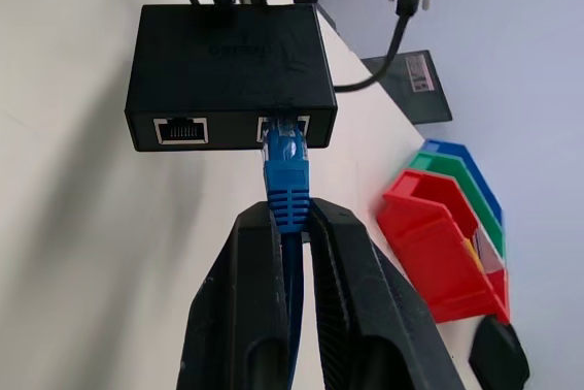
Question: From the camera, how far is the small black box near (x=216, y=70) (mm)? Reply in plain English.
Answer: The small black box near (x=216, y=70) appears at a camera distance of 139 mm.

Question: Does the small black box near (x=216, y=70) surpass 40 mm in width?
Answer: yes

